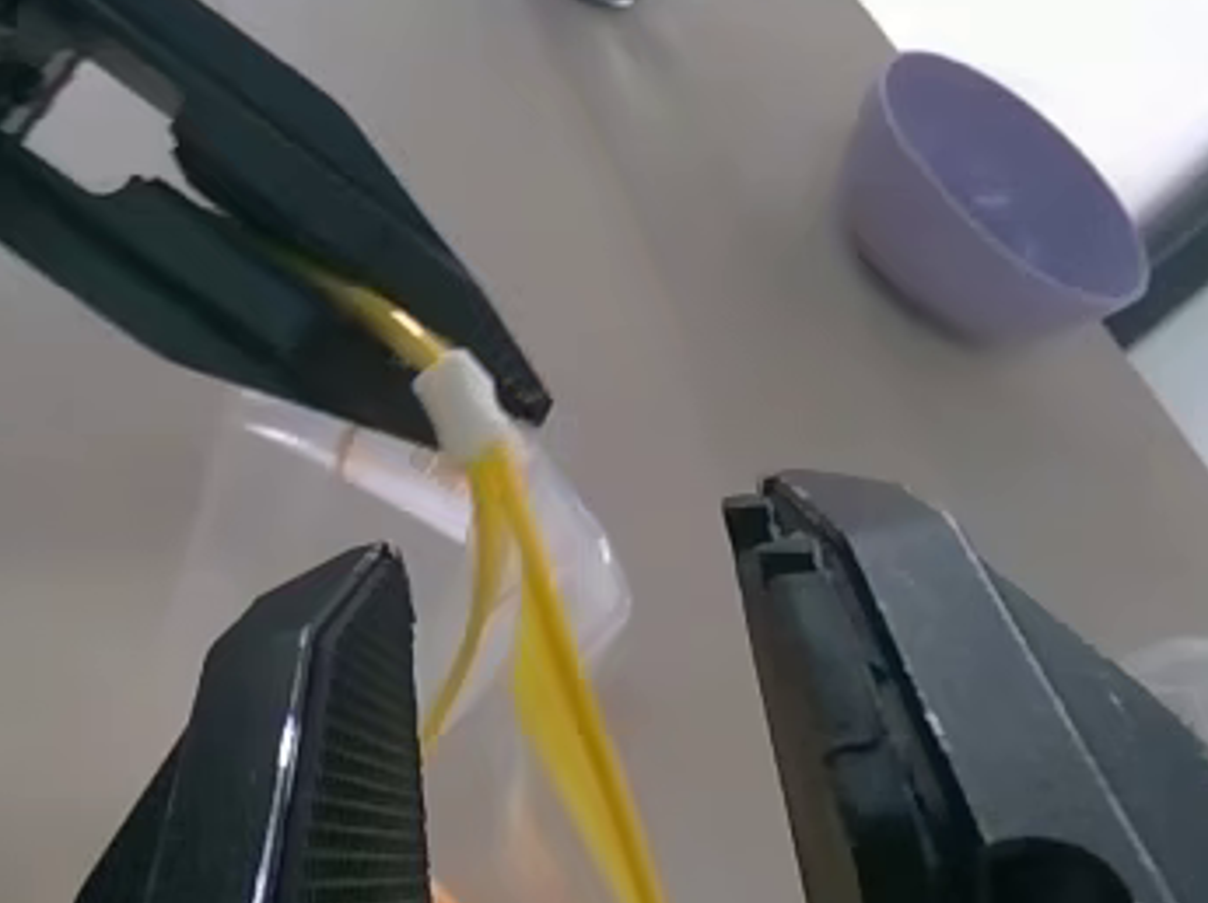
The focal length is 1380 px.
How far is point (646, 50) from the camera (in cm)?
58.4
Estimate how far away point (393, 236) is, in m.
0.148
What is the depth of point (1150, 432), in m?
0.616
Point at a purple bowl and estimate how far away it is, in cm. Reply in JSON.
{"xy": [950, 229], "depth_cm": 53.1}
